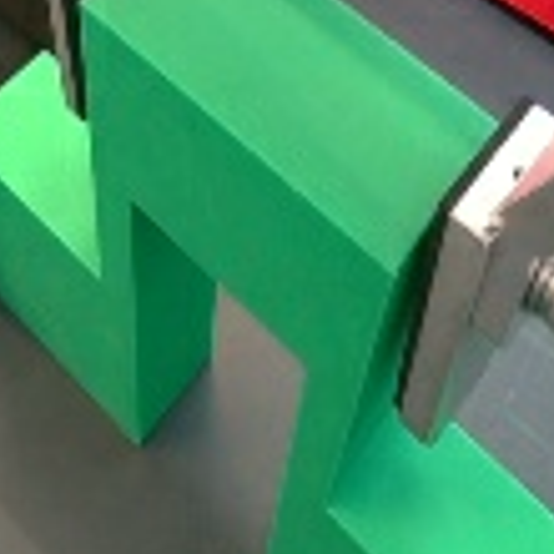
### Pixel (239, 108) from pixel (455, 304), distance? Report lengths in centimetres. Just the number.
3.8

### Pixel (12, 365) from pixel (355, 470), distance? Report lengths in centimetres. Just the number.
10.3

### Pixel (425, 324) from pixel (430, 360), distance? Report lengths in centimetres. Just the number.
0.5

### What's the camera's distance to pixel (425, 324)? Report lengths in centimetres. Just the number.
11.7

